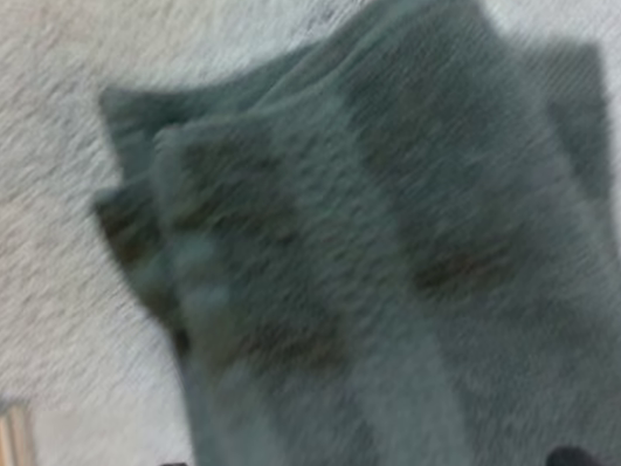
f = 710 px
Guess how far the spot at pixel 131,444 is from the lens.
Looks like 26.1 centimeters.
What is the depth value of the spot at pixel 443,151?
Roughly 23.2 centimeters from the viewpoint.
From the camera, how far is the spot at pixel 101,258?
25.4 centimeters or so.
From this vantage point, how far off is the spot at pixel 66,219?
25.3 centimeters.
